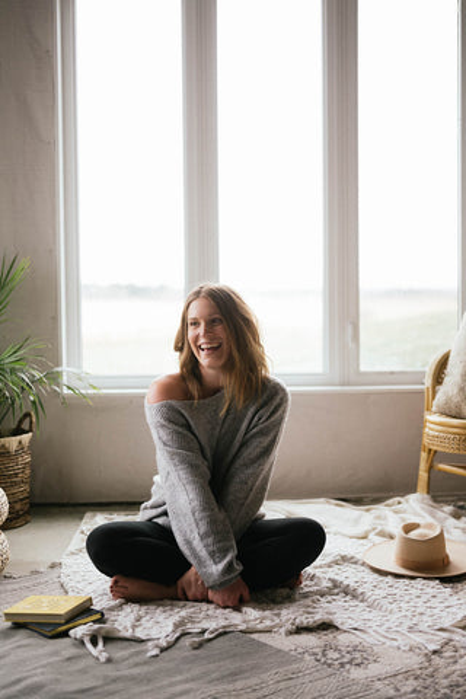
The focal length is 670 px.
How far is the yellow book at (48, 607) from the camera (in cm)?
165.4
